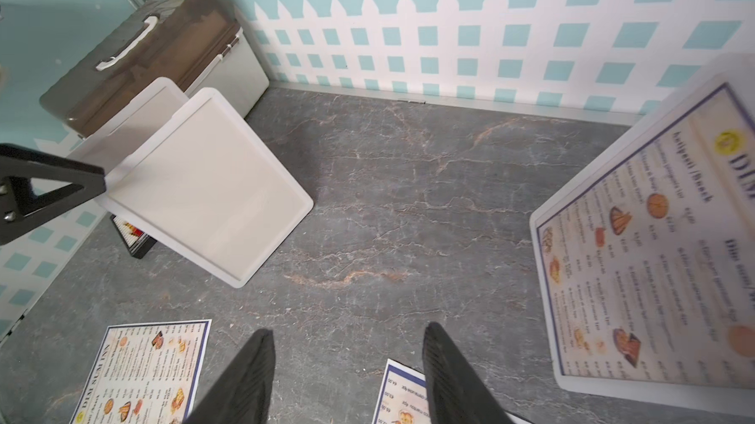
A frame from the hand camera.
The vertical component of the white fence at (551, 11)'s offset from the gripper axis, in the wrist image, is 0.117 meters up.
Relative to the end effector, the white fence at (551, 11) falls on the right.
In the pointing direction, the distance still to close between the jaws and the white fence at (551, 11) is 0.347 meters.
